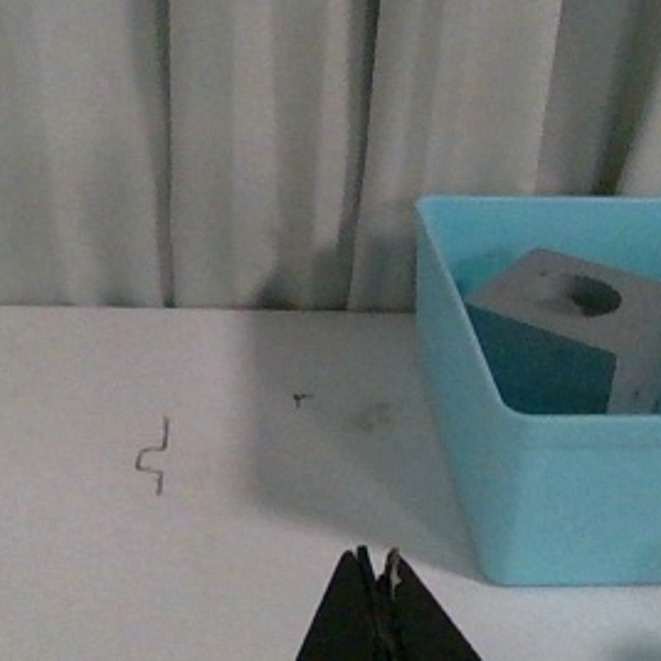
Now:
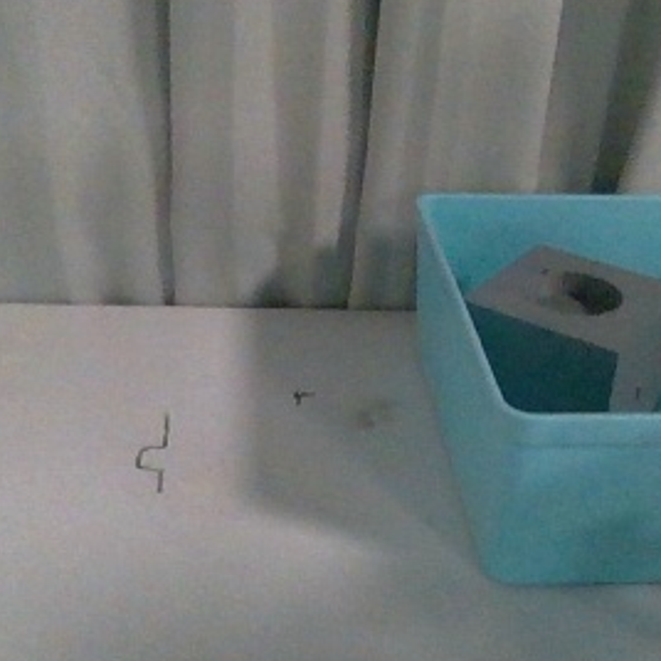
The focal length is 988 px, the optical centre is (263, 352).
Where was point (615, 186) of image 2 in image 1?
[614, 188]
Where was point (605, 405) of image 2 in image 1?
[603, 407]
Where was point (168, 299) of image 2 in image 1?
[168, 301]
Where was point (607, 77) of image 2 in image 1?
[606, 80]
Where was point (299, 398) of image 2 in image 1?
[299, 400]
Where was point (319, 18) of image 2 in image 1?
[318, 21]
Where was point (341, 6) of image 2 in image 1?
[340, 8]
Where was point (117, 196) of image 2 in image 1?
[117, 198]
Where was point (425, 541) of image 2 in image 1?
[424, 542]
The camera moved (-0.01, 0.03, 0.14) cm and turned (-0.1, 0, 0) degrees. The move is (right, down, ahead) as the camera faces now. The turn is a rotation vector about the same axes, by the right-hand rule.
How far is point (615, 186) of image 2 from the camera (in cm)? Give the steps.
In image 1: (614, 188)
Lens distortion: small
Corrected for the turn = (614, 188) rotated by (0.1, 0, 0) degrees = (614, 186)
Parallax in x = 614 − 615 = -1 px, too small to triangulate
Depth by eye ≈ 64.3 cm
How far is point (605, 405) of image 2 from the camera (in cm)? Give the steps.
In image 1: (603, 407)
Lens distortion: small
Corrected for the turn = (603, 407) rotated by (0.1, 0, 0) degrees = (603, 405)
Parallax in x = 603 − 605 = -2 px, too small to triangulate
Depth by eye ≈ 49.4 cm
